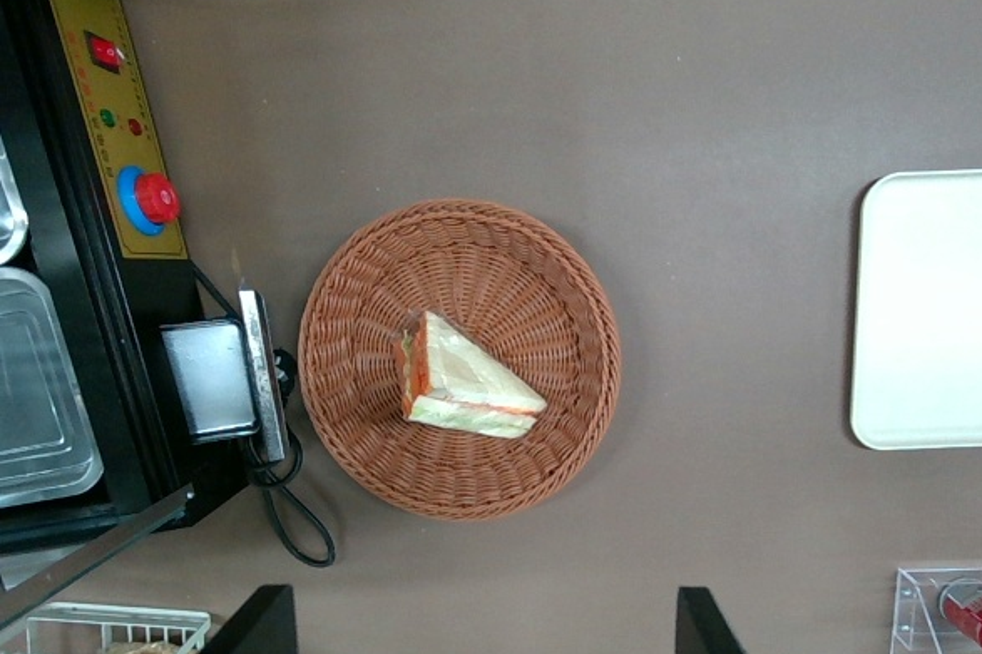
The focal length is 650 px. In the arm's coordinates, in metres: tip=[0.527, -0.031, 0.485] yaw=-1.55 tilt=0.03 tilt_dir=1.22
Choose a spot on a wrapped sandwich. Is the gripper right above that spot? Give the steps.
Wrapped sandwich: pixel (465, 380)
Spot straight below the gripper: (538, 367)
Gap right in the image ≈ -0.058 m
Gap up in the image ≈ 0.000 m
Image right, in the arm's axes = (cos(yaw), sin(yaw)) = (cos(-1.55), sin(-1.55)) = (0.021, -1.000)
Image up, in the arm's axes = (-sin(yaw), cos(yaw)) = (1.000, 0.021)
Move = gap right · image right + gap up · image up = -0.058 · (0.021, -1.000) + 0.000 · (1.000, 0.021) = (-0.001, 0.058) m
Target = tip + move = (0.527, -0.031) + (-0.001, 0.058) = (0.526, 0.027) m
Distance to move = √((-0.001)² + 0.058²) = 0.058 m
Lined up (within 0.02 m)? 0.058 ≥ 0.02, so no
